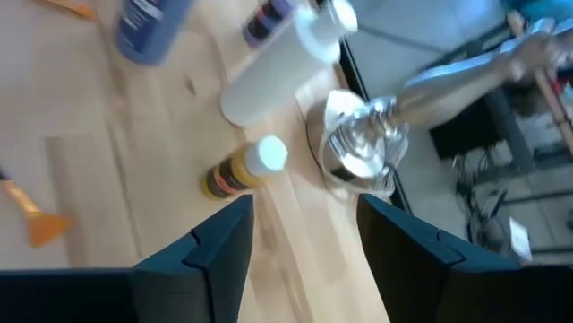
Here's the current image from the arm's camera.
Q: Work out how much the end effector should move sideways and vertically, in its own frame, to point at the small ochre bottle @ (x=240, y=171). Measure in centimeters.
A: Move the gripper 4.5 centimeters to the left and 3.2 centimeters down.
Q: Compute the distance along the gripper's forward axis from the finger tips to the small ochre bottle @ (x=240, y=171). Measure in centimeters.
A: 11.1 centimeters in the pointing direction.
